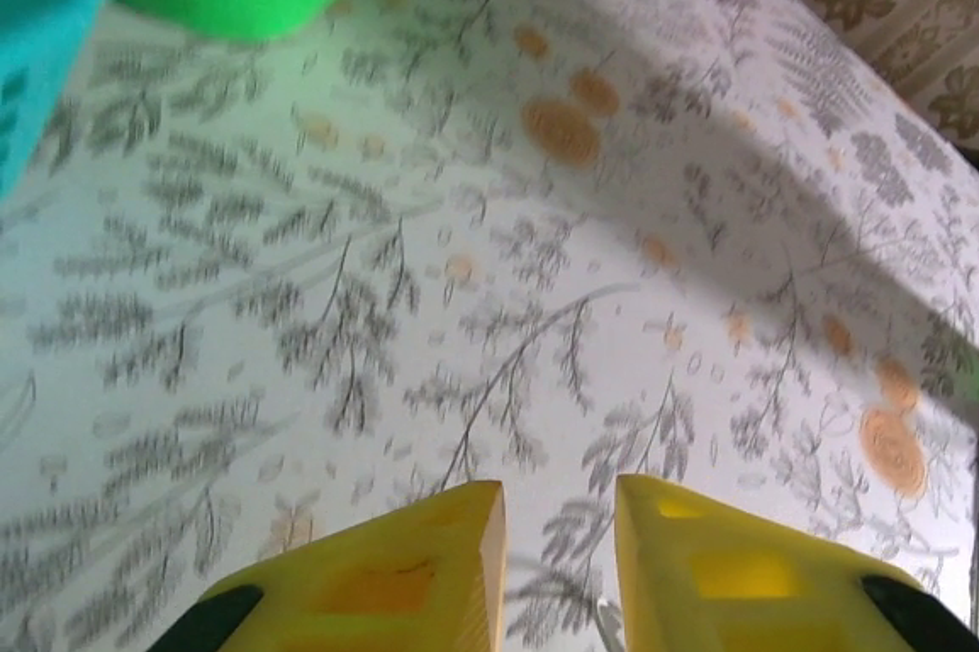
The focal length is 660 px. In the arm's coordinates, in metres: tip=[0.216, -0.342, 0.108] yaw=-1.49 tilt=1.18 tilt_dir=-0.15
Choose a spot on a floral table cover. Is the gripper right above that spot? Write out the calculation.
Floral table cover: at (552, 224)
Spot straight below the gripper: (377, 622)
Offset right in the picture ≈ 0.045 m
Offset up in the picture ≈ 0.142 m
Picture right, in the arm's axes = (cos(yaw), sin(yaw)) = (cos(-1.49), sin(-1.49)) = (0.081, -0.997)
Picture up, in the arm's axes = (-sin(yaw), cos(yaw)) = (0.997, 0.081)
Move = offset right · picture right + offset up · picture up = 0.045 · (0.081, -0.997) + 0.142 · (0.997, 0.081) = (0.145, -0.033) m
New position = tip + move = (0.216, -0.342) + (0.145, -0.033) = (0.361, -0.375) m
Length of the move = √(0.145² + (-0.033)²) = 0.149 m
Lined up (within 0.02 m)? 0.149 ≥ 0.02, so no
